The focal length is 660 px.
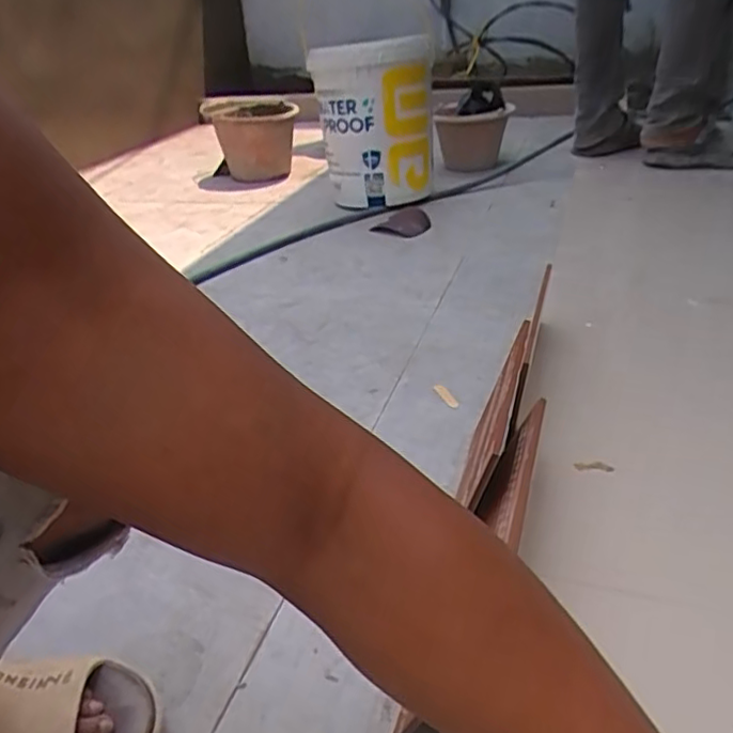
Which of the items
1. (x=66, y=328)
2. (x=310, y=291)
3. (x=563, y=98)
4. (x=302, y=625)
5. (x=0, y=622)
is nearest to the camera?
(x=66, y=328)

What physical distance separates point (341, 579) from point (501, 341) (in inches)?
31.51

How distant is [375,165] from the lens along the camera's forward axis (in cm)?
150.2

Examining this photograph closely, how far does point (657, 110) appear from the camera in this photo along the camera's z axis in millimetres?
1422

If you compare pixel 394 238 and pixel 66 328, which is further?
pixel 394 238

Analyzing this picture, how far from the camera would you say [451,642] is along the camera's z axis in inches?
10.29

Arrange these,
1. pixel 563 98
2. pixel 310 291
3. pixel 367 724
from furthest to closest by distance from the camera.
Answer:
pixel 563 98 > pixel 310 291 > pixel 367 724

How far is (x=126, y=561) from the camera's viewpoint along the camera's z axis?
68.6cm

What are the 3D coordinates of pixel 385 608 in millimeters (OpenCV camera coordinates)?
(8, 98, 268)

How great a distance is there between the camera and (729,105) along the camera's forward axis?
191.7cm

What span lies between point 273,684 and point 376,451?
1.151 feet

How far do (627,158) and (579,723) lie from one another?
59.28 inches

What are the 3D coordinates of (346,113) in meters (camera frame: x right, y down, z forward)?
(-0.044, -0.560, 1.467)

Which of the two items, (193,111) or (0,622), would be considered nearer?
(0,622)

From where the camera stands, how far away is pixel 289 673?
1.812 ft

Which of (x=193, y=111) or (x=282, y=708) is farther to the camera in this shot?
(x=193, y=111)

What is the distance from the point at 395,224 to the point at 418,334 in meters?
0.493

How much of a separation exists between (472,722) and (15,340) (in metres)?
0.227

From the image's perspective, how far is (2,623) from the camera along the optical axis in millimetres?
313

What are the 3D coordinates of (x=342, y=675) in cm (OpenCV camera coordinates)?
(-2.0, 25.7, 54.9)

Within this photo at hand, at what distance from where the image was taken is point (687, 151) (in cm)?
141.1

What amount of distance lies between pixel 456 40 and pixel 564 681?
2.377m

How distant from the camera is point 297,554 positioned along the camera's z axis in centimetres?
26.9
